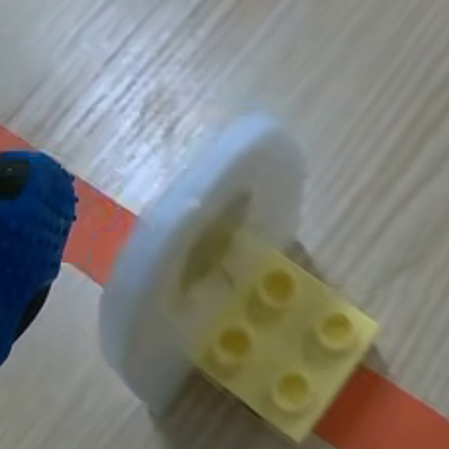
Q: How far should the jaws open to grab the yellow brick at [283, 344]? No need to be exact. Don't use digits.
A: Three centimetres.
